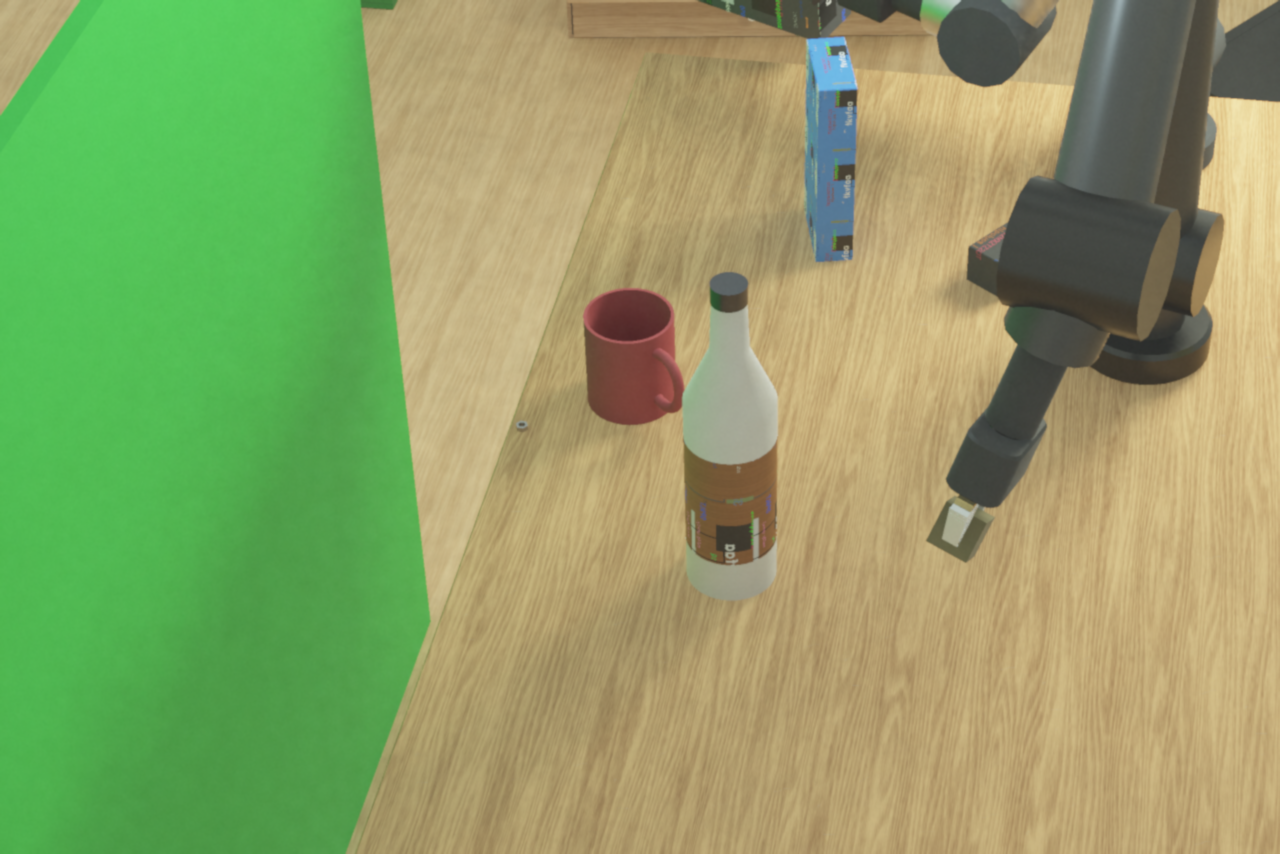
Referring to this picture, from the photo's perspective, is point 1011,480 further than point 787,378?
No

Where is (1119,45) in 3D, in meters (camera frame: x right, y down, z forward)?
(0.343, -0.273, 1.850)

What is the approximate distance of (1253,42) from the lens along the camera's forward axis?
3.432m

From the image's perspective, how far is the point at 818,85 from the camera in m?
2.389

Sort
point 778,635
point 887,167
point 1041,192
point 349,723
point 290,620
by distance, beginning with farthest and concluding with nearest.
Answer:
point 349,723 → point 290,620 → point 887,167 → point 778,635 → point 1041,192

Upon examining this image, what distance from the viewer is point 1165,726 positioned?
2029mm

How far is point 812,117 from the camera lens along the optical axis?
2.447 m

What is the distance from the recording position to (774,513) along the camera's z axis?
6.960ft

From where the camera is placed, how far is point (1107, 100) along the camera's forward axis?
1834 millimetres

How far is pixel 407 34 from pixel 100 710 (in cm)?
251.3

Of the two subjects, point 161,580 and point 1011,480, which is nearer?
point 1011,480

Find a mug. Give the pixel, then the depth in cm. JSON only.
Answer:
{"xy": [631, 357], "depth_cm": 227.9}

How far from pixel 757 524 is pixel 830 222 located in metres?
0.472

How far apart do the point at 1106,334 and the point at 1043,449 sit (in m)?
0.462

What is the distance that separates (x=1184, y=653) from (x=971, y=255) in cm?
52.1

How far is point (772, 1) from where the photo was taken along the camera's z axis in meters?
2.754

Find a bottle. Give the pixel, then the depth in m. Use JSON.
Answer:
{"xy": [730, 456], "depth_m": 2.050}

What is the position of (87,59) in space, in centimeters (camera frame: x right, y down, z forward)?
(-45.2, -30.1, 211.6)

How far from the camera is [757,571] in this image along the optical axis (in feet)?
7.019
